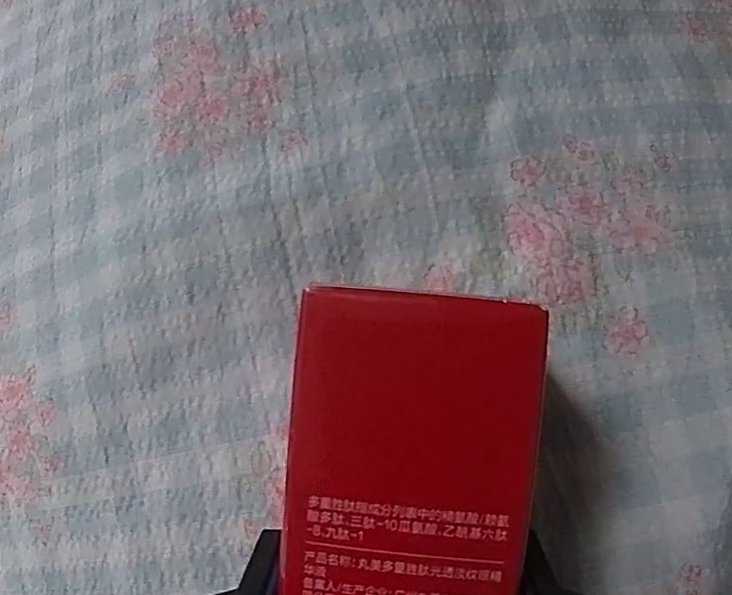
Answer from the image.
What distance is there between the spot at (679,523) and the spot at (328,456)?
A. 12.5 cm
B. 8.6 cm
B
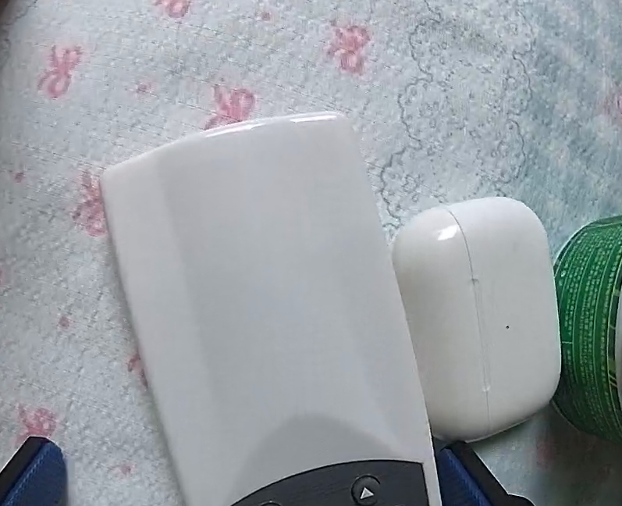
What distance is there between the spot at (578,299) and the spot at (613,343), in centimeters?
1.9 cm
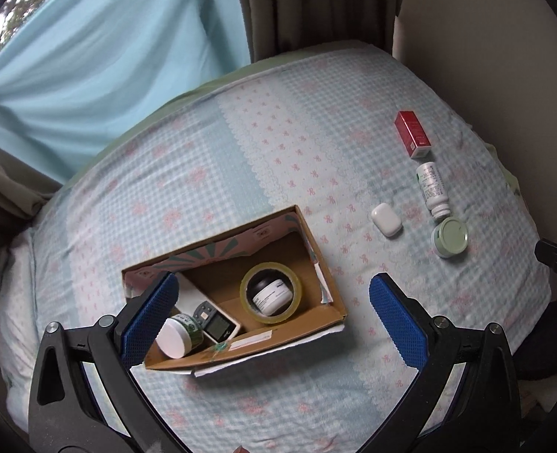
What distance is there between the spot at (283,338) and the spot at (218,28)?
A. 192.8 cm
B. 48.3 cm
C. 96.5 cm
C
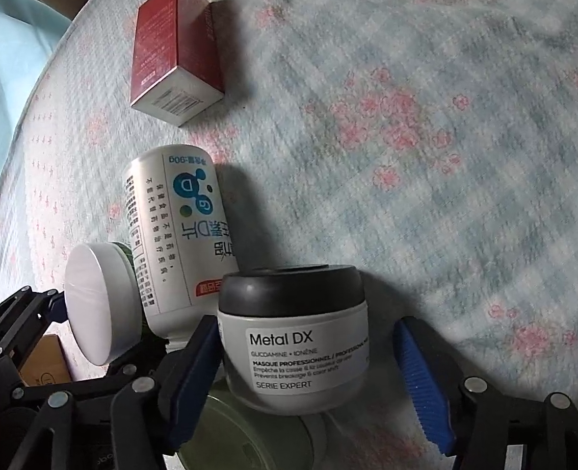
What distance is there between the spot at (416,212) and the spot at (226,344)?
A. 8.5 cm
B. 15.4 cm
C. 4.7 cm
A
